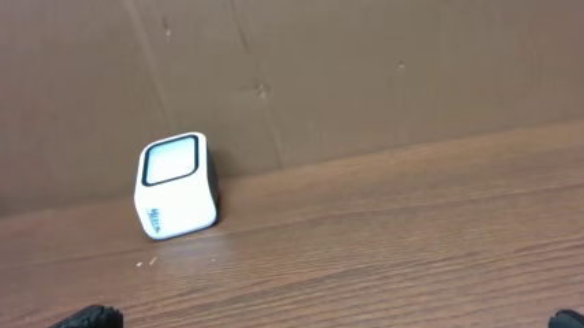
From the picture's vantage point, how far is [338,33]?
0.565m

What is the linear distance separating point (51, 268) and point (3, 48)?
32.5cm

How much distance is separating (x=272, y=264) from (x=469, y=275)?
0.190 m

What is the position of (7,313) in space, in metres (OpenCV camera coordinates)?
(-0.302, 0.160, 0.500)

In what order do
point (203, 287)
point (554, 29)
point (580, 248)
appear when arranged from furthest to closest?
1. point (554, 29)
2. point (203, 287)
3. point (580, 248)

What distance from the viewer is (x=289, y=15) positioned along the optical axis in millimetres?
567

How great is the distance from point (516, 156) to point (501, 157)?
0.017 meters

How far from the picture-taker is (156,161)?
0.580m

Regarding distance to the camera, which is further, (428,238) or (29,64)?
(29,64)

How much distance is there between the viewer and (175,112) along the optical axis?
65.6cm

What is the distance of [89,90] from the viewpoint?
66.6cm

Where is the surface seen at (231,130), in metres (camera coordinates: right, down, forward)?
(-0.085, -0.048, 0.652)

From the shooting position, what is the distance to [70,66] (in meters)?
0.654

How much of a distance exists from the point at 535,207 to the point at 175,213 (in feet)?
1.298

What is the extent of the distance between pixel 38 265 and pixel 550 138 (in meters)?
0.659

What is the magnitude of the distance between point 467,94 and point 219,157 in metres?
0.364

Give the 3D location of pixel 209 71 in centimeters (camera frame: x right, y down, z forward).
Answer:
(-11.0, -12.6, 61.9)

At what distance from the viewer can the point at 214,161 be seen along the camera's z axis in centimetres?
67.6

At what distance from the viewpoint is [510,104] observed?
0.562 m

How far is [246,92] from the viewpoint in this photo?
24.51 inches

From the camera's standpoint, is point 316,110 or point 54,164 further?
point 54,164

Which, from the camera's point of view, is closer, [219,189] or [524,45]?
[524,45]

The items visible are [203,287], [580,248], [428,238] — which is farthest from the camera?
[203,287]
